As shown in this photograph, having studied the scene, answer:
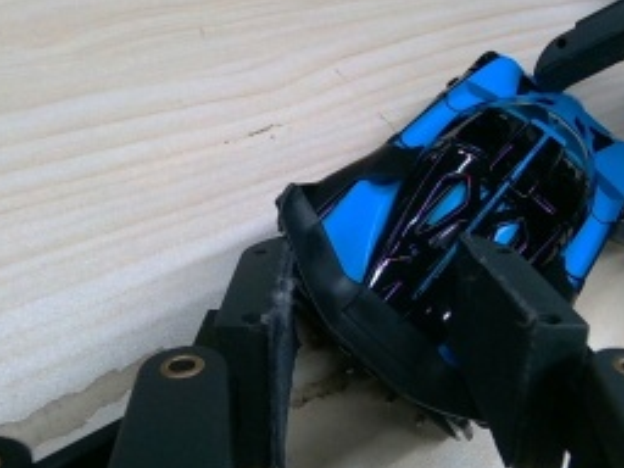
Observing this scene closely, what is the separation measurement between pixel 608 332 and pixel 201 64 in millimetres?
159

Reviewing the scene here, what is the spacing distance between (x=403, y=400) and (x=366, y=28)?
0.157m

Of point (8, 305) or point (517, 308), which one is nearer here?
point (517, 308)

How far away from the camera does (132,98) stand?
0.171 meters

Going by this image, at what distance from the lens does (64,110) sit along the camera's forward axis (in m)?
0.163

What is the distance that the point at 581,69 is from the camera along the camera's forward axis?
0.172m

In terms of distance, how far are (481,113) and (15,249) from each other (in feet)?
0.398

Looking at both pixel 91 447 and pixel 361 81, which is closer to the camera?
pixel 91 447

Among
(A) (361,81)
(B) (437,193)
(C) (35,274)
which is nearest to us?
(B) (437,193)

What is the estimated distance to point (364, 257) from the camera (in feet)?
0.318

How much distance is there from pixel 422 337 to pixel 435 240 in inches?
0.83

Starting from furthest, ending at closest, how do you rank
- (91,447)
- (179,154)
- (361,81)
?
(361,81) → (179,154) → (91,447)

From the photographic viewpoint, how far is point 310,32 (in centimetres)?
21.2

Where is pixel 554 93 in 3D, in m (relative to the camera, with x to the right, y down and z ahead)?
(0.082, -0.047, 0.176)

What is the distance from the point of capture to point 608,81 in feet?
0.778

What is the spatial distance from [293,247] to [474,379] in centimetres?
3.8

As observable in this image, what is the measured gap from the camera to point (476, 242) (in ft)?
0.300

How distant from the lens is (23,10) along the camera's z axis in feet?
0.607

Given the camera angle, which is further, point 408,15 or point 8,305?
point 408,15

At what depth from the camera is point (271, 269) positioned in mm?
86

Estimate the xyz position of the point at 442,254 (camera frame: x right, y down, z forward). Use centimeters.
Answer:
(2.5, 0.4, 10.1)

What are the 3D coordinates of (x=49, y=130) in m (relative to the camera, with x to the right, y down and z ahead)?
(-0.076, -0.030, 0.157)

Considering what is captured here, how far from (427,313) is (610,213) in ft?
0.256
